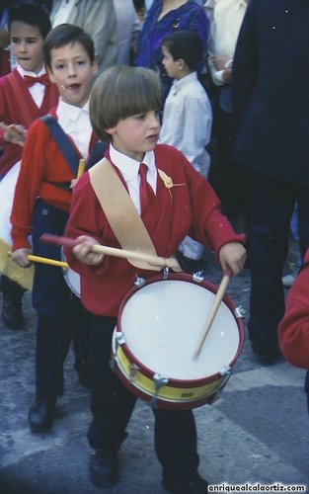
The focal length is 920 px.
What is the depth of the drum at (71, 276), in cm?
371.1
